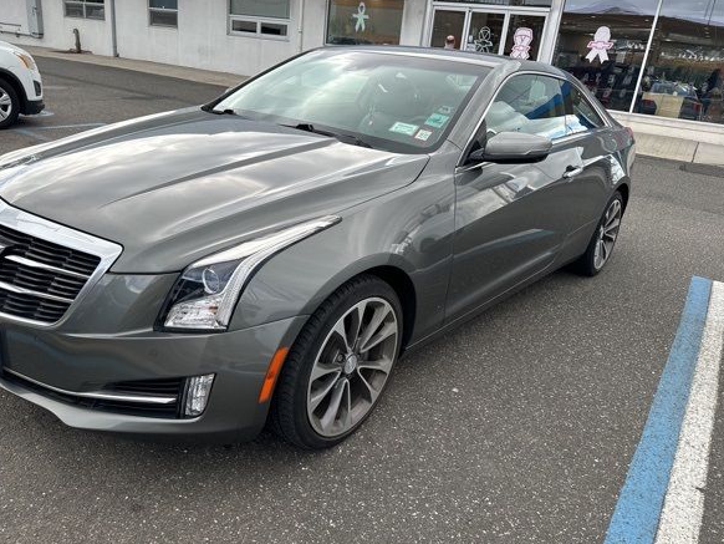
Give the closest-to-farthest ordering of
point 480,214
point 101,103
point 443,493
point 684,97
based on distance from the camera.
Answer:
point 443,493, point 480,214, point 101,103, point 684,97

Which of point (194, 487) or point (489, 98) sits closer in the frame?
point (194, 487)

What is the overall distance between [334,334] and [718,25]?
43.0 feet

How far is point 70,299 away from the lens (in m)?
1.94

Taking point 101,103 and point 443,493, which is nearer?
point 443,493

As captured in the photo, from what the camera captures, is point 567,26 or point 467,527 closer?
point 467,527

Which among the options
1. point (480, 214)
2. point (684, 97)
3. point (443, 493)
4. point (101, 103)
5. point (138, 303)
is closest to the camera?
point (138, 303)

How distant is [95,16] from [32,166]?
22367 mm

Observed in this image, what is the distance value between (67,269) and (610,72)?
45.3 feet

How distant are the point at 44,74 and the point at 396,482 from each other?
1553cm

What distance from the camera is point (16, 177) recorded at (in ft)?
7.93

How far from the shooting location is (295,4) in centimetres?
1727

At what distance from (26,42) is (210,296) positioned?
26904 mm

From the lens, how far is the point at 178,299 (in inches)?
76.5

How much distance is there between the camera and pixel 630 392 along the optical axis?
3.14m

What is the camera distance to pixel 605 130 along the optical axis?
4.40m

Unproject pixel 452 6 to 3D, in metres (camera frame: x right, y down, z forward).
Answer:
(2.17, -6.39, 15.02)

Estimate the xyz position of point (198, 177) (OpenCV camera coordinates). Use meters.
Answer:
(-0.64, -0.37, 2.42)

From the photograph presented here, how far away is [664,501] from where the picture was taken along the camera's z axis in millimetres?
2365

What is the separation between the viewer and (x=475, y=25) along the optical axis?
1475 cm

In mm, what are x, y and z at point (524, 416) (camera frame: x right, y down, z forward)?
(743, 660, 2851)

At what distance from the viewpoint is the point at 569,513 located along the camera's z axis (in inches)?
89.6

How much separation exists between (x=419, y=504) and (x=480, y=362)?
3.82ft
